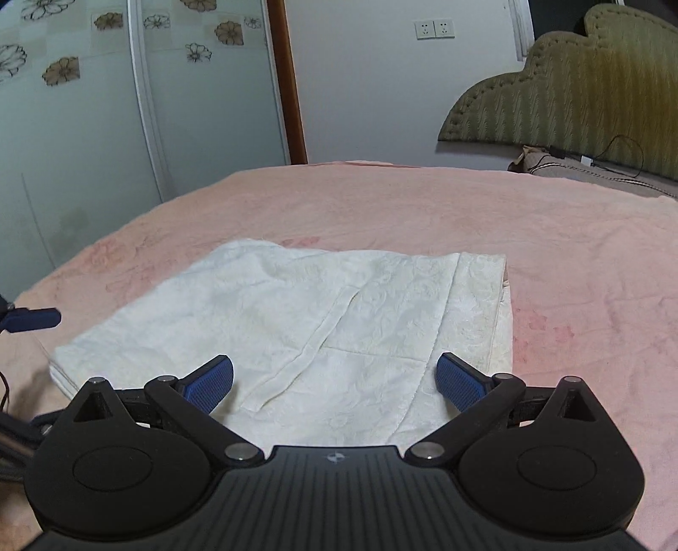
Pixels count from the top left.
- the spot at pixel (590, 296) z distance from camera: 22.2 centimetres
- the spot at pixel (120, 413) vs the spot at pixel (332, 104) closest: the spot at pixel (120, 413)
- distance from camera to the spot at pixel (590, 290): 22.8 centimetres
